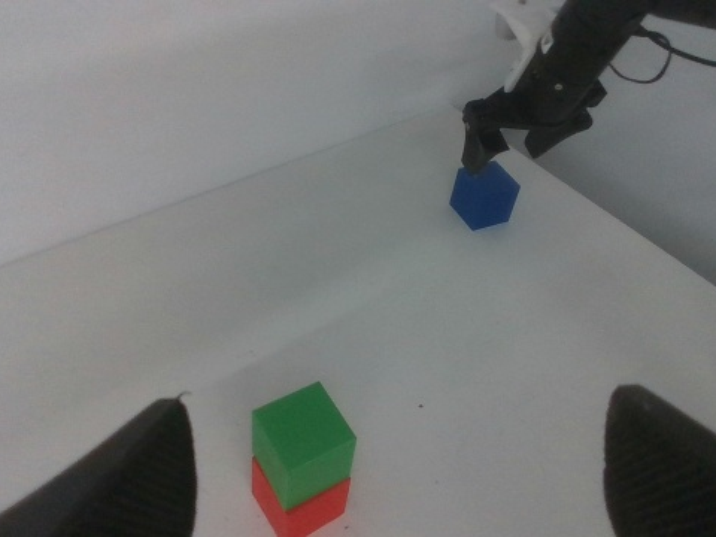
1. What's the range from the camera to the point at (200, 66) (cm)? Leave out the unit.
65.6
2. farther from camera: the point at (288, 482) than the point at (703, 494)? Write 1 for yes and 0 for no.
1
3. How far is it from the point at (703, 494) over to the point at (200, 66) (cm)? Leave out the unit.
64.3
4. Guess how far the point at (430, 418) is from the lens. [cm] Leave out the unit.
56.1
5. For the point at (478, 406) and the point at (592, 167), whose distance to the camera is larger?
point at (592, 167)
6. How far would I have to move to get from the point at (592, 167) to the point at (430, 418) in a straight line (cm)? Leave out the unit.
55.8
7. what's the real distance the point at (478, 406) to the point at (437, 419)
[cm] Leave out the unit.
3.9
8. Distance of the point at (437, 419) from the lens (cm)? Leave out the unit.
56.1
